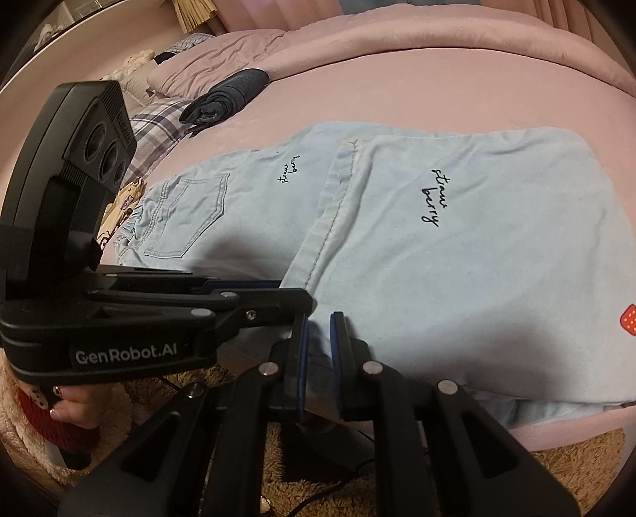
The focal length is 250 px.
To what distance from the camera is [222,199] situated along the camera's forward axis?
205 millimetres

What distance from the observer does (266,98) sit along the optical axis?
472 millimetres

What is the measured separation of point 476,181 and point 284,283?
129mm

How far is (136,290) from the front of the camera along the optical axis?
0.105 m

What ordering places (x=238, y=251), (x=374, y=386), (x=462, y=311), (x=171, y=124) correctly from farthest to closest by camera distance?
1. (x=171, y=124)
2. (x=238, y=251)
3. (x=462, y=311)
4. (x=374, y=386)

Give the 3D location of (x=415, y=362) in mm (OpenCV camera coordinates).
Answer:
(42, 44, 94)

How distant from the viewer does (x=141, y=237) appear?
246mm

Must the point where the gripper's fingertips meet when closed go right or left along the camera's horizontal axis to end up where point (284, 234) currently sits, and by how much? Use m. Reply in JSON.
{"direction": "left", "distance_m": 0.025}

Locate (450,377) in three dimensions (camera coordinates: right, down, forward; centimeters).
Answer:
(5.6, 5.0, 8.5)

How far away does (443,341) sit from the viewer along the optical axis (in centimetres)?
9.1

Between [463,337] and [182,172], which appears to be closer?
[463,337]

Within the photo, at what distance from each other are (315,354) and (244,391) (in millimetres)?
57

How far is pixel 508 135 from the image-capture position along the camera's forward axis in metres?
0.112

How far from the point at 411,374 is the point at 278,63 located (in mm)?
765

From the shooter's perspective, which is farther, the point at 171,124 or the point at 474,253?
the point at 171,124

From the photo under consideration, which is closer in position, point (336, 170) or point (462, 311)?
point (462, 311)

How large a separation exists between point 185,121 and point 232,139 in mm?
329

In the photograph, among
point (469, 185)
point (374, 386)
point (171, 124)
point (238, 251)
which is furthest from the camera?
point (171, 124)

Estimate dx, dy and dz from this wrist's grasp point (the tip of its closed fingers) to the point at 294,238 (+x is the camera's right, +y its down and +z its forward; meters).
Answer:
(-0.017, -0.051, 0.028)

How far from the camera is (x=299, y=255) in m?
0.143

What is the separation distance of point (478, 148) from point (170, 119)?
845mm

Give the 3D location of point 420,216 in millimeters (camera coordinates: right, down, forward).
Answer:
(56, -25, 125)

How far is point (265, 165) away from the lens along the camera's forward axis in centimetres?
21.1

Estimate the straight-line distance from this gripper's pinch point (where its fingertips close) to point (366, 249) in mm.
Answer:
49

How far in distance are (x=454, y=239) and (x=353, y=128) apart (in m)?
0.133

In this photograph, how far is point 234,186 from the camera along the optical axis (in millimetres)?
208

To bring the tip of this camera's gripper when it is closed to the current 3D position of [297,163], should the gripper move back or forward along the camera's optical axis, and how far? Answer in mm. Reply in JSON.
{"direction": "forward", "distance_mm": 64}
